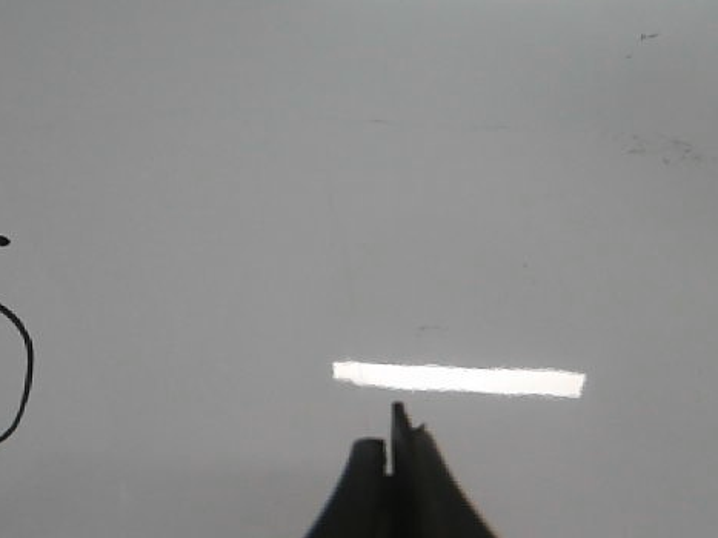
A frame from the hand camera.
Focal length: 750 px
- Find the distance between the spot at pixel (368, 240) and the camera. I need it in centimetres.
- About 34.2 centimetres from the camera.
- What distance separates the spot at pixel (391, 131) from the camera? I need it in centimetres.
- It's roughly 35.1 centimetres from the lens.
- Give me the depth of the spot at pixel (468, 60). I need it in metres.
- I'd say 0.353 metres.
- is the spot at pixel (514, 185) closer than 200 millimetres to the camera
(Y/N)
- N.
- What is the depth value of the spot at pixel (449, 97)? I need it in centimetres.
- 35.1 centimetres.
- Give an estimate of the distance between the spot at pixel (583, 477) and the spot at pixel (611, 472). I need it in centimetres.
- They're about 1.2 centimetres apart.
